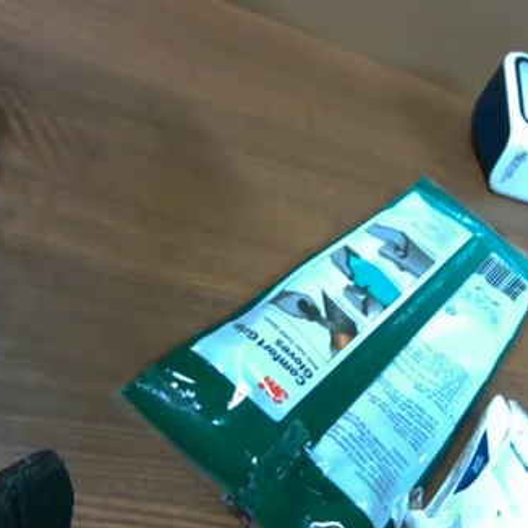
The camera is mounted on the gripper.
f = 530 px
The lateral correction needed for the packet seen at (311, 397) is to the left.
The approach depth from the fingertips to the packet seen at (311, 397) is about 0.150 meters.
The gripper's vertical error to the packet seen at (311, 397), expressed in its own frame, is 0.096 meters down.
